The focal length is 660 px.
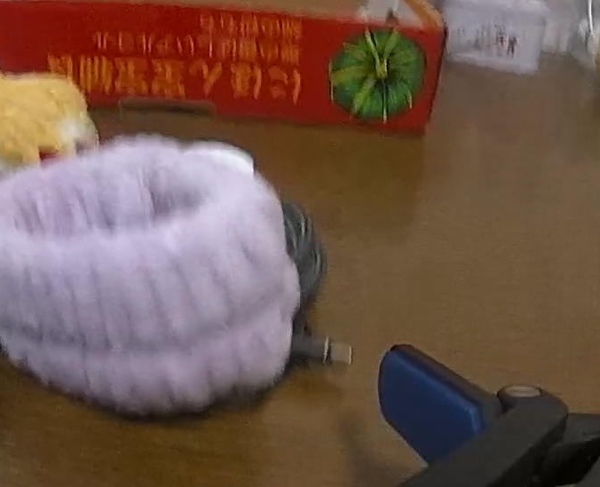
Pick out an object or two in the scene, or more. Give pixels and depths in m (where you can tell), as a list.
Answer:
- lilac fluffy band (130, 263)
- open red cardboard box (183, 68): 0.371 m
- cable (307, 255)

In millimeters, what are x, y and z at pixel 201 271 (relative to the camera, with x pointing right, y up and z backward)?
(-23, -7, -152)

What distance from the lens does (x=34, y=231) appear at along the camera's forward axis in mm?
182

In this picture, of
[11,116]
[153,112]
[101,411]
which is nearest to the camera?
[101,411]

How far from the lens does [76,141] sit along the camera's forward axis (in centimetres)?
27.1

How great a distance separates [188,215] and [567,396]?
0.505ft

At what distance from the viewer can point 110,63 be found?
366 mm

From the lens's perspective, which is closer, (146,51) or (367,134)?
(146,51)

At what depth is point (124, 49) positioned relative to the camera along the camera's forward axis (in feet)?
1.185

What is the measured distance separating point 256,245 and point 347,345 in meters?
0.085

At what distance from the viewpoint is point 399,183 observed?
348 millimetres

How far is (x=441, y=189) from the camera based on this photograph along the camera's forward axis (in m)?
0.346

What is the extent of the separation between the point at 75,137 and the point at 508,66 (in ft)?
1.434

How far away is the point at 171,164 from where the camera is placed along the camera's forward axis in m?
0.171

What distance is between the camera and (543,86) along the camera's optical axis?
0.539 m

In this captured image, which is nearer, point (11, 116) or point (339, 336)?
point (339, 336)

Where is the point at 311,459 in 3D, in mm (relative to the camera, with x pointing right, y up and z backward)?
(5, -63, -186)

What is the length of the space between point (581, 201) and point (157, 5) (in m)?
0.267
